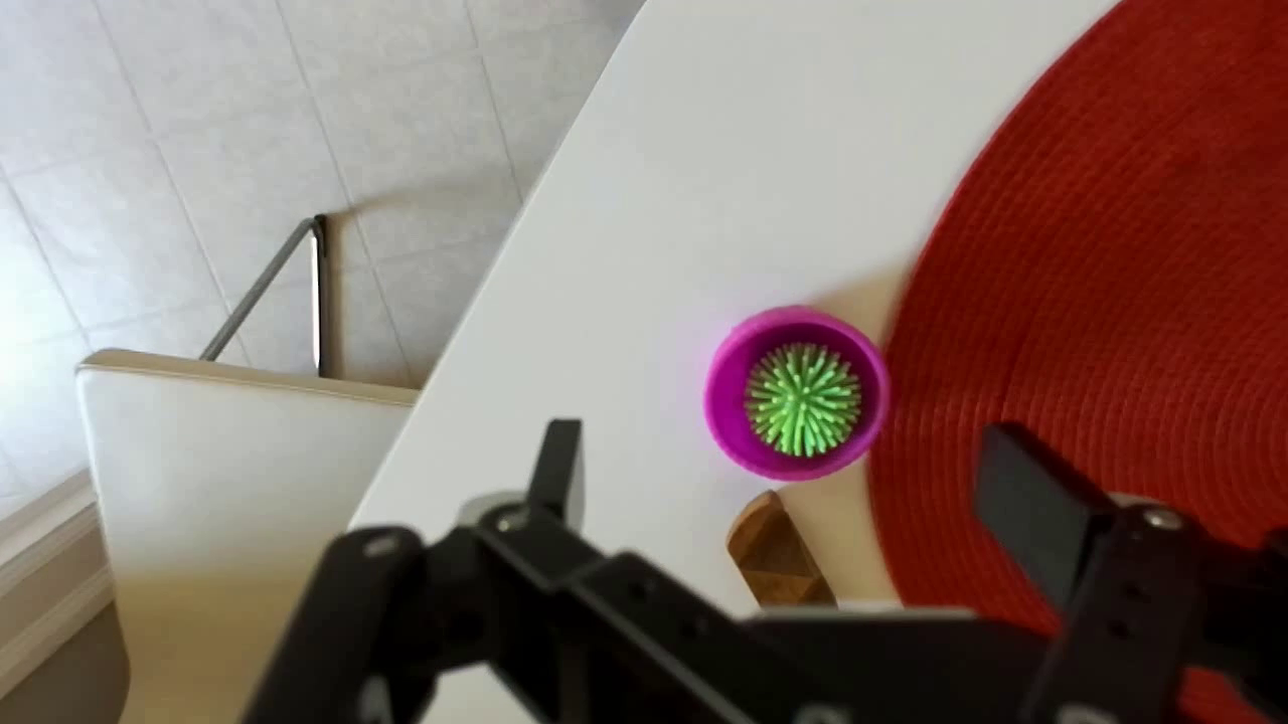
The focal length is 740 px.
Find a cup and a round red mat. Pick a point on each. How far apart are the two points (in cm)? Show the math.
Cup: pixel (735, 433), depth ≈ 24.6 cm
Round red mat: pixel (1087, 282), depth ≈ 24.7 cm
Gap in the image plane ≈ 12.8 cm
Depth gap = 24.7 - 24.6 = 0.1 cm
Straight-line distance = √(gap in the image plane² + depth gap²) = √(12.8² + 0.1²) = 12.8 cm
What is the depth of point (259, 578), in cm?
63.8
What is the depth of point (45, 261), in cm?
108.8
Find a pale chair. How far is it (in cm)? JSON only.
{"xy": [243, 513], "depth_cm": 60.9}
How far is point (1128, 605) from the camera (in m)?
0.09
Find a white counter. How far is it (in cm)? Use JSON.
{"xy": [624, 241], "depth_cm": 25.3}
